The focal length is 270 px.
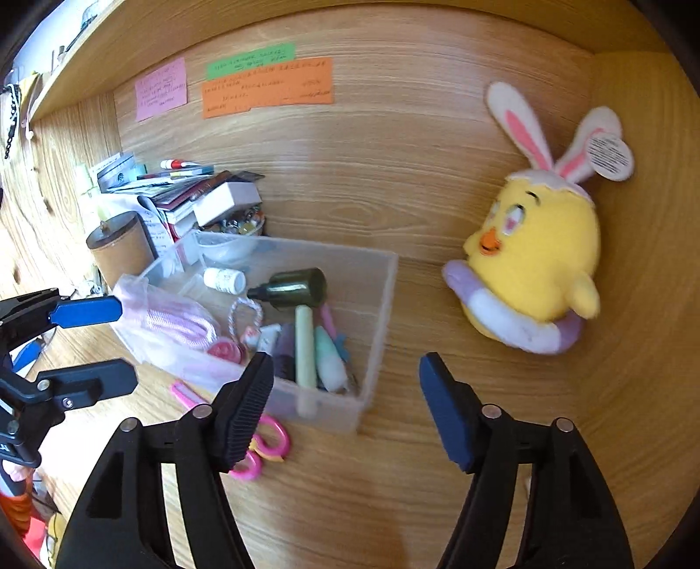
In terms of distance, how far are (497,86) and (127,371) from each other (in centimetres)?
37.7

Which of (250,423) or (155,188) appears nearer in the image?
(250,423)

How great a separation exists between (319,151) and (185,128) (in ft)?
0.797

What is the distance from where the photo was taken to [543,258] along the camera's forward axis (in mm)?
173

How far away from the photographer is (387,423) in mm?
203

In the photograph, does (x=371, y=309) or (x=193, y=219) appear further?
(x=193, y=219)

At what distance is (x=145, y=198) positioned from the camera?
0.271 metres

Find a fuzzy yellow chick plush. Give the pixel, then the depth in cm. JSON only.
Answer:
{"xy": [538, 263], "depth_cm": 17.7}

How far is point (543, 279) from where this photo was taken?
0.577 feet

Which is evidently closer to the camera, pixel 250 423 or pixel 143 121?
pixel 250 423

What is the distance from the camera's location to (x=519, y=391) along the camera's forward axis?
0.213 m

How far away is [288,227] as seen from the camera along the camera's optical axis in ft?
1.311

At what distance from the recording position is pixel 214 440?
0.063 meters

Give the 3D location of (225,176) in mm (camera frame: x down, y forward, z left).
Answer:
(-159, 326, 165)

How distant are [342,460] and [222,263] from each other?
0.282m

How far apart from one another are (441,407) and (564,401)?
0.234 metres

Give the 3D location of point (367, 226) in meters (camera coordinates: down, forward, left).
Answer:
(-0.090, 0.367, -0.032)

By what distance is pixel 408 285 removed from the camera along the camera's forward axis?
0.338m
